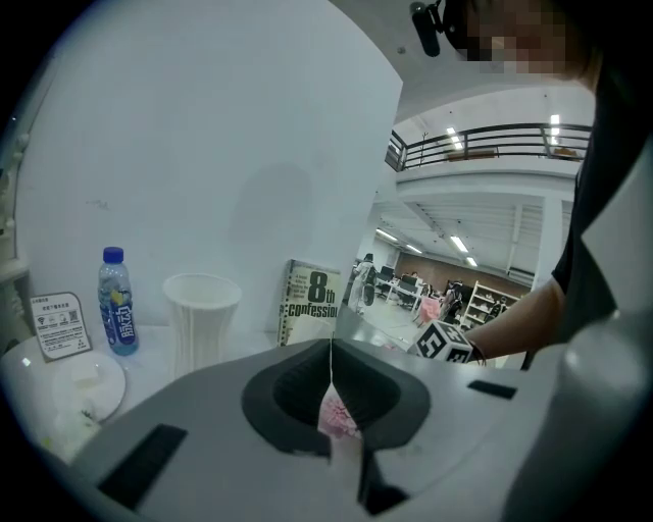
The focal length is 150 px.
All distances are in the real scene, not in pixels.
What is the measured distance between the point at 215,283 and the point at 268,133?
1.326ft

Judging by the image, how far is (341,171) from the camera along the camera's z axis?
17.58 inches

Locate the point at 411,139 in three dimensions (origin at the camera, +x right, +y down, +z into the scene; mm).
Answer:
(2089, -3110, 2984)

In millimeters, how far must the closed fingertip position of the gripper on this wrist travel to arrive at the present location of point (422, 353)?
219

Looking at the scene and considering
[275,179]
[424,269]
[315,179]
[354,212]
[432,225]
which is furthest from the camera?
[424,269]

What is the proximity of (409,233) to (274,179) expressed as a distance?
4.826m

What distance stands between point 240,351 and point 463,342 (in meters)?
0.475

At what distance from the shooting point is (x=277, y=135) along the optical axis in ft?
1.080

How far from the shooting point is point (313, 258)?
0.467m

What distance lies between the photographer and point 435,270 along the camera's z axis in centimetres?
464.5

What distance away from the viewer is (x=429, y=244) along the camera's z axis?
4506mm

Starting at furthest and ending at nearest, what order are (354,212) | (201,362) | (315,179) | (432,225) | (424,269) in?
(424,269)
(432,225)
(354,212)
(315,179)
(201,362)

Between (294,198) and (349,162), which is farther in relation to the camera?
(349,162)

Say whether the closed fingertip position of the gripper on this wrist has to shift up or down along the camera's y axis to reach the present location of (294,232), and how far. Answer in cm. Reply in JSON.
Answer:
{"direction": "up", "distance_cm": 13.4}

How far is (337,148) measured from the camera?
420 mm

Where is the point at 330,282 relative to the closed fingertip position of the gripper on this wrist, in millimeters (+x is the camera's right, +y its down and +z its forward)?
(-5, 12, 354)

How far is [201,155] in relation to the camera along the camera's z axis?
0.842 ft

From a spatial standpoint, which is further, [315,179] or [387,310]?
[387,310]

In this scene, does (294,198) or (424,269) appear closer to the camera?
(294,198)

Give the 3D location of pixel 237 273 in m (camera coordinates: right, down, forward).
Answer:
(-0.241, 0.032, 0.366)

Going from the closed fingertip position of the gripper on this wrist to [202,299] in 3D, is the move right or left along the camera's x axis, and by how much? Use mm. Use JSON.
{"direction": "left", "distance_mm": 127}

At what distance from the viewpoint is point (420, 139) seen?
111.54 inches

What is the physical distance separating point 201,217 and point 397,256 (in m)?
5.304

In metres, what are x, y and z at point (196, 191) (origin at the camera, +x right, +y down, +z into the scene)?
(-0.311, -0.166, 0.274)

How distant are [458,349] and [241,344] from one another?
47.6cm

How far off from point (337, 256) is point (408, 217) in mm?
3839

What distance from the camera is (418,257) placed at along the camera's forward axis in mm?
4984
